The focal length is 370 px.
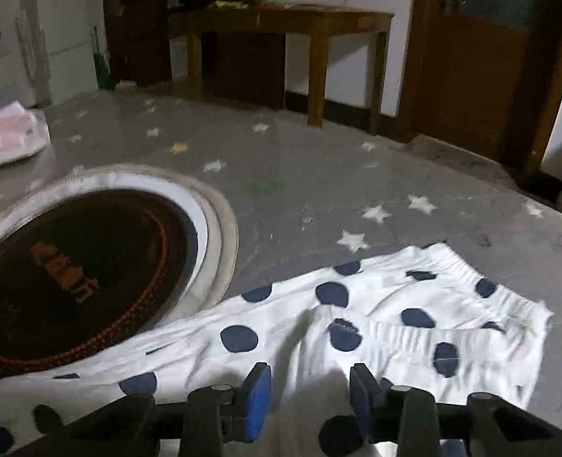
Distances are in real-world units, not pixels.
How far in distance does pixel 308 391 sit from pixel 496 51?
223.3cm

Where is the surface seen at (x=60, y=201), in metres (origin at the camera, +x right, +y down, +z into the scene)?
(-0.245, -0.038, 0.359)

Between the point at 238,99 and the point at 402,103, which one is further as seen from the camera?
the point at 238,99

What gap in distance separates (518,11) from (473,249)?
207.9 cm

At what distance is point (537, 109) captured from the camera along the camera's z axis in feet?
5.435

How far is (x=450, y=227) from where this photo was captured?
30.0cm

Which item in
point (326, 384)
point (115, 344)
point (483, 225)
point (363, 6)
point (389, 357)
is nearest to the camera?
point (326, 384)

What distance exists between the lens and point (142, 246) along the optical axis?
0.291 meters

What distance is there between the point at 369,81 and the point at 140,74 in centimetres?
241.0

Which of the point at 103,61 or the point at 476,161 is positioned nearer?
the point at 476,161

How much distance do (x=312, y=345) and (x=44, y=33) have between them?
11.489 feet

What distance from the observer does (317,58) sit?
1.379 m

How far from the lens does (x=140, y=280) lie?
258 millimetres

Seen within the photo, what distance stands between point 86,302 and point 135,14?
3.719 m

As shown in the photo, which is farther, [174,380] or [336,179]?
[336,179]

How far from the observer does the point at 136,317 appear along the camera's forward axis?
0.753 ft

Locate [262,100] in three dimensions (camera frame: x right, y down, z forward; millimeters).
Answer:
(-142, -944, 2595)

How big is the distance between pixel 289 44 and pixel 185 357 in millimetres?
2442

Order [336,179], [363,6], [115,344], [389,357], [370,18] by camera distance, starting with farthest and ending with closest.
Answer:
[363,6]
[370,18]
[336,179]
[115,344]
[389,357]

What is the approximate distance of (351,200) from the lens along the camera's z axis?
33.2cm

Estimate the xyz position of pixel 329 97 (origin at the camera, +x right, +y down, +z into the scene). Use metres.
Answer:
(0.300, -0.861, 2.293)

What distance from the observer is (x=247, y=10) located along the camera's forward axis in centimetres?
141.6

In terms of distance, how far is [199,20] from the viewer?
62.05 inches
